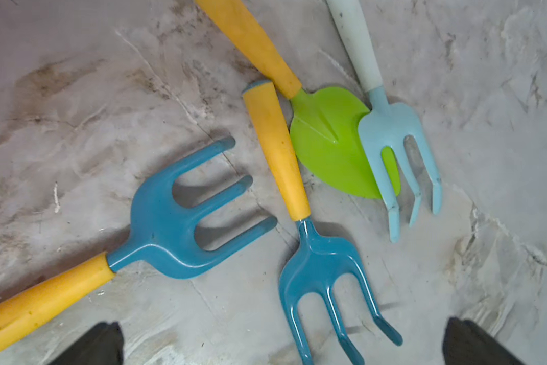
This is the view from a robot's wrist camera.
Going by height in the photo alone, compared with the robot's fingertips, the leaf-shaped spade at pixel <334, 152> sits higher.
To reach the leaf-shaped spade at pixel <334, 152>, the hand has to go right.
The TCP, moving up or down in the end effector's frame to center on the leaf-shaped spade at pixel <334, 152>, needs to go 0.044 metres down.
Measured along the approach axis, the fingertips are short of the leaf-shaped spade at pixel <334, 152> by 0.186 metres.
